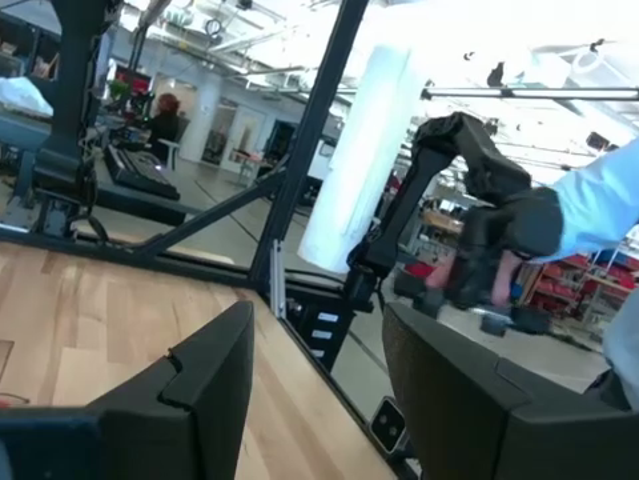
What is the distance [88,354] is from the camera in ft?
1.363

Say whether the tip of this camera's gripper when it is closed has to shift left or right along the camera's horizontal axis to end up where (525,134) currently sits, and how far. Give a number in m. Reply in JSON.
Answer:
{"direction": "right", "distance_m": 2.107}

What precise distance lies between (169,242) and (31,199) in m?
0.256

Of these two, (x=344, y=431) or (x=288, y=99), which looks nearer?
(x=344, y=431)

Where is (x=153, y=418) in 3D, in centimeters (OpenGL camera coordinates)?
(-1.7, -1.8, -4.2)

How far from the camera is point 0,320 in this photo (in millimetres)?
409

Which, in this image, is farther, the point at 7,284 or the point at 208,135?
the point at 208,135

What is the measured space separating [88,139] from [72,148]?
1.16 inches

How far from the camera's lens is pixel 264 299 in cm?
77.4

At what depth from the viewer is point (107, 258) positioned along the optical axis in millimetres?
653

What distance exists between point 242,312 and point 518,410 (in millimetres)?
57

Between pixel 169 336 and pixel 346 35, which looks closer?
pixel 169 336

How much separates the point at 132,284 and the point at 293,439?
0.334 m

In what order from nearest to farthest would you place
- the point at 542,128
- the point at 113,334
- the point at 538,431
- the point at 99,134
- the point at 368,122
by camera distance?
the point at 538,431 → the point at 113,334 → the point at 99,134 → the point at 368,122 → the point at 542,128

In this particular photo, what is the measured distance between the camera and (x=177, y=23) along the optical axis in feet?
14.220

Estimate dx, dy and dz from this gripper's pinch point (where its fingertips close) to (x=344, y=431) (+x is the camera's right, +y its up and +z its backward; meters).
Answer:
(0.026, -0.189, -0.363)

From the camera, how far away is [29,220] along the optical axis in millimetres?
638

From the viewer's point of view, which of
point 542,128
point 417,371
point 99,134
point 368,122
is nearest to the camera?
point 417,371

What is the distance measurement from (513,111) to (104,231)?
4.750 m

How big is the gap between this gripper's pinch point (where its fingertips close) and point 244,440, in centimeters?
33.8

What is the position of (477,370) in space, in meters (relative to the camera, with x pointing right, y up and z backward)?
(0.025, -0.021, -0.071)

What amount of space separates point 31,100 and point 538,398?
4.108 feet

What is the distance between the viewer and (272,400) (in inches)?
18.60

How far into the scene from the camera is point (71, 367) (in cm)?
38.5

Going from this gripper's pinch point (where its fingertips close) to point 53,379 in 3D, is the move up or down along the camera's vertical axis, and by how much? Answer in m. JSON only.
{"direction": "down", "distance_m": 0.104}

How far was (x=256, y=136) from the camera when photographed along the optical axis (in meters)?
4.340

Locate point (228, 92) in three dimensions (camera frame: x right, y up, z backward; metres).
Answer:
(-0.978, 1.564, -4.523)
